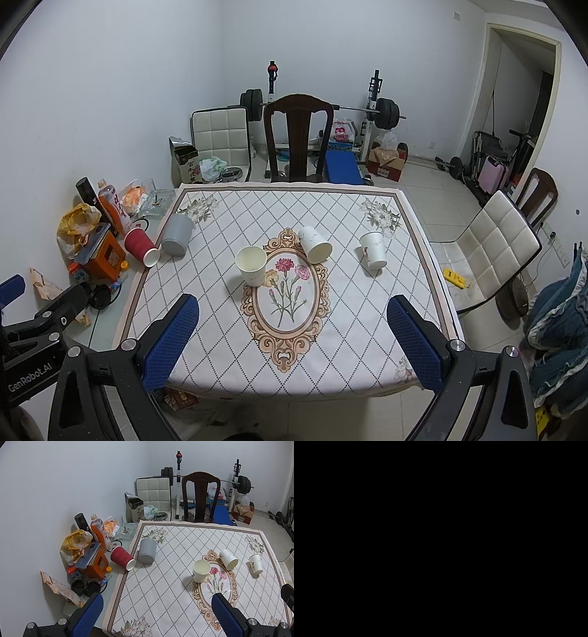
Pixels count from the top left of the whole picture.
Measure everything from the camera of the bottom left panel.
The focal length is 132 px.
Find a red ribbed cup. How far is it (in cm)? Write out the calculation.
Position in the image: (122, 557)
Edge pixels: (112, 549), (132, 568)
Size in pixels = sqrt((132 - 112)^2 + (568 - 549)^2) = 28 px
Real size: about 13.7 cm
Depth = focal length * real size / size in pixels = 132 * 13.7 / 28 = 64.6 cm
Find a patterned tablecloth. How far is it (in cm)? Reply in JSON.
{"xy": [155, 602], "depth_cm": 52.2}
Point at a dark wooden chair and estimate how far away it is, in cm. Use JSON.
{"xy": [200, 495], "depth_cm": 127.2}
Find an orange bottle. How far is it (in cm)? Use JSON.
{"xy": [100, 533], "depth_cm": 65.5}
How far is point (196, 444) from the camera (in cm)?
156.2
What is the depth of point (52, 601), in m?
0.45
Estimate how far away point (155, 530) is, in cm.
83.6
